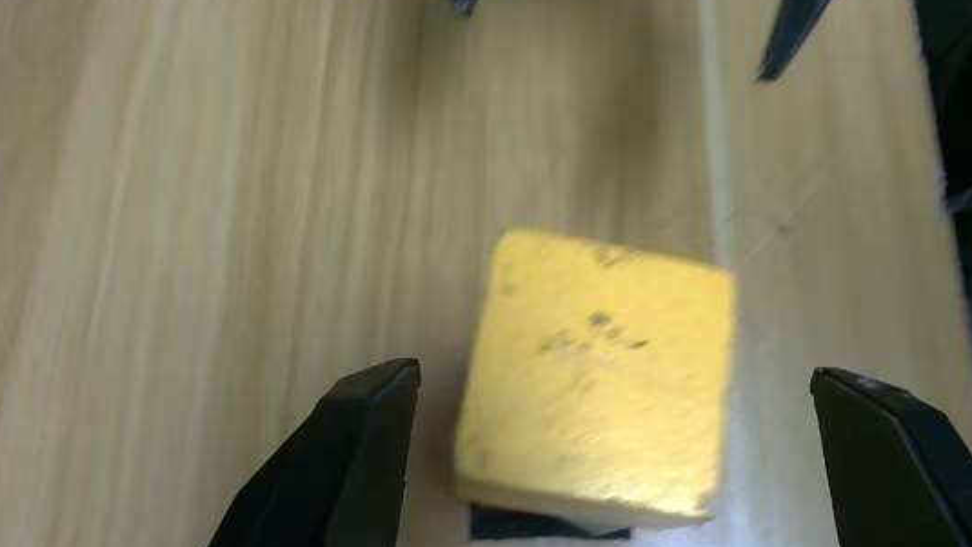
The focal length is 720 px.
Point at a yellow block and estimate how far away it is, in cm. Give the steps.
Position in the image: (593, 411)
Edge pixels: (473, 361), (724, 404)
Apparent size = √((724 − 473)² + (404 − 361)²) = 255 px
Physical size ≈ 3.8 cm
Depth = focal length × physical size ÷ apparent size = 720 × 3.8 ÷ 255 = 10.7 cm
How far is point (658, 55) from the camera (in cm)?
26.9
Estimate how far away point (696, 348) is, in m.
0.110
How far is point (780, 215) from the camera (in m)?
0.255
